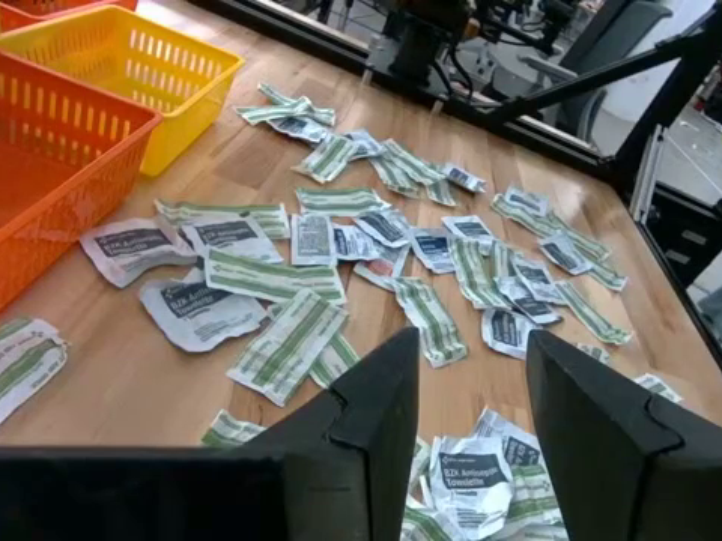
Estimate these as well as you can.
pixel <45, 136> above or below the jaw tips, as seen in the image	above
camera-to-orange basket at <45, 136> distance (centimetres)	31
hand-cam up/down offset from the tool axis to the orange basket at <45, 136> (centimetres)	up 3
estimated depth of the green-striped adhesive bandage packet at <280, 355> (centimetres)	28
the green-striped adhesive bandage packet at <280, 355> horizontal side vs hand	left
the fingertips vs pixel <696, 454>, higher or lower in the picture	higher
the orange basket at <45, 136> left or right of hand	left
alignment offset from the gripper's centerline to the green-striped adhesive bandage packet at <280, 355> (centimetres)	left 10 / down 8
